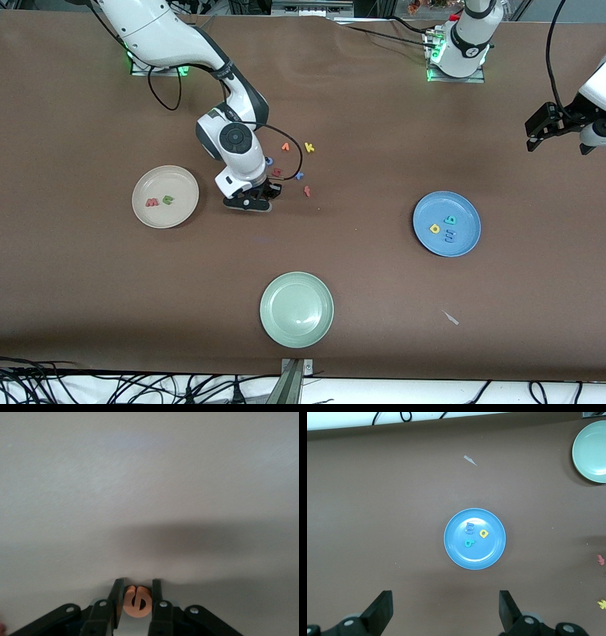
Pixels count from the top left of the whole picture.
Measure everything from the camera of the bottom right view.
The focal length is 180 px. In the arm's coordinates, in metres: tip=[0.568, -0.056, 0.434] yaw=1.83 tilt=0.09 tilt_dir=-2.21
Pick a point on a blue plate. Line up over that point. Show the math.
Blue plate: pixel (459, 552)
Spot straight below the gripper: (462, 542)
Gap right in the picture ≈ -0.011 m
Gap up in the picture ≈ -0.033 m
Picture right, in the arm's axes = (cos(yaw), sin(yaw)) = (cos(1.83), sin(1.83)) = (-0.256, 0.967)
Picture up, in the arm's axes = (-sin(yaw), cos(yaw)) = (-0.967, -0.256)
Move = gap right * picture right + gap up * picture up = -0.011 * (-0.256, 0.967) + (-0.033) * (-0.967, -0.256) = (0.035, -0.002) m
Goal = tip + move = (0.568, -0.056) + (0.035, -0.002) = (0.603, -0.058) m
Length of the move = sqrt(0.035^2 + (-0.002)^2) = 0.035 m
Lined up to begin with (within 0.02 m)? 0.035 >= 0.02, so no
